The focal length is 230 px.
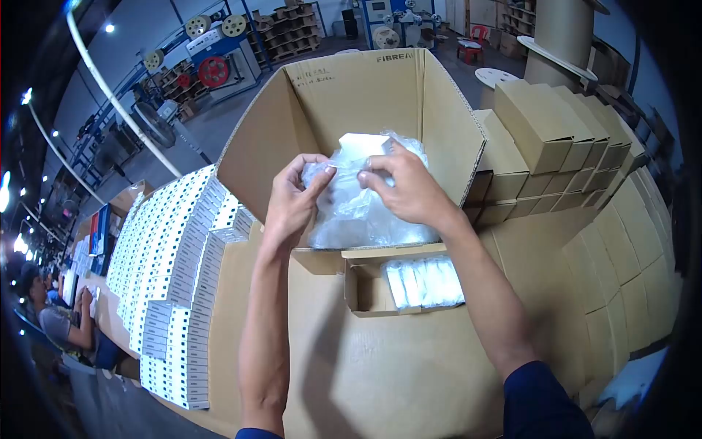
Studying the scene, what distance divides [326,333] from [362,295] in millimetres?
121

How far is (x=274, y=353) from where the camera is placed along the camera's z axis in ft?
0.84

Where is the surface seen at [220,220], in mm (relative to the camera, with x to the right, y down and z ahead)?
(-365, 1, 589)

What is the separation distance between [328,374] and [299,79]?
2.076ft

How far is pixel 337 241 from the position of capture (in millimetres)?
453

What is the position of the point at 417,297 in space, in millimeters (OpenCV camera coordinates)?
(131, 140, 378)

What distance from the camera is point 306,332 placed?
464 mm

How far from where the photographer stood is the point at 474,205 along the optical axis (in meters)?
0.46

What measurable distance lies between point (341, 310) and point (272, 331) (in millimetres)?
244

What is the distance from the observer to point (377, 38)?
8.814ft

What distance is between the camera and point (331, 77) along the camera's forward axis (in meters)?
0.40

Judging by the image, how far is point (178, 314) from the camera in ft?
1.48

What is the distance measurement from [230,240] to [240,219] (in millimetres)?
89

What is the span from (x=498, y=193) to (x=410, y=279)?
29.1 cm

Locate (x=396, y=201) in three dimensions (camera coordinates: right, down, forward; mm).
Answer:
(60, -21, 260)

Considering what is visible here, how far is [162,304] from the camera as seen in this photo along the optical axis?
0.41 meters

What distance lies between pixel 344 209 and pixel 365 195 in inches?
1.40

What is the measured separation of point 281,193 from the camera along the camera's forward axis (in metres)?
0.28
